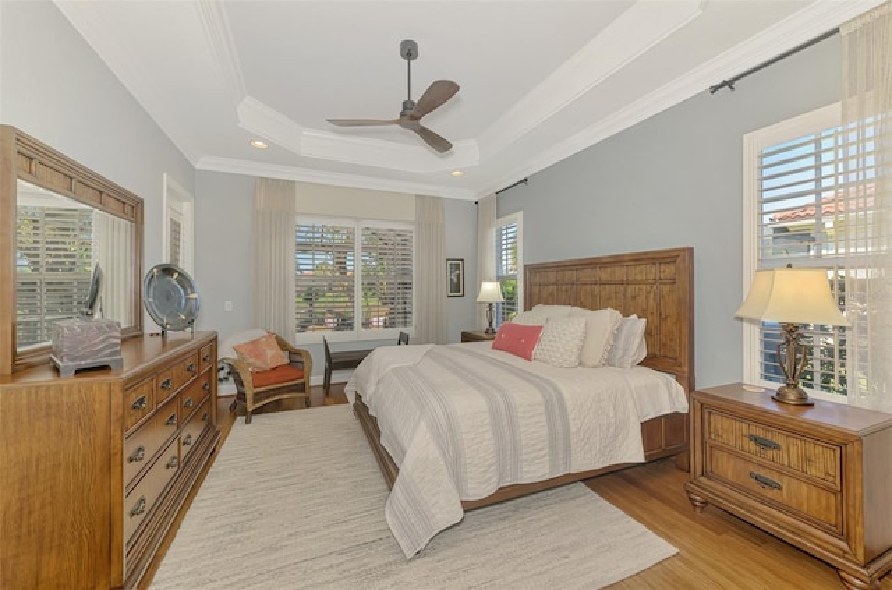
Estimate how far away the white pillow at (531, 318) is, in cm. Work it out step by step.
Edge pixels: (512, 317), (547, 320)
True span ≈ 36.0 cm
Span in the image = √((547 − 512)² + (320 − 317)²) = 35 px
Focal length ≈ 360 px
Distance from the camera = focal length × true span ÷ span in the image = 360 × 36.0 ÷ 35 = 370.3 cm
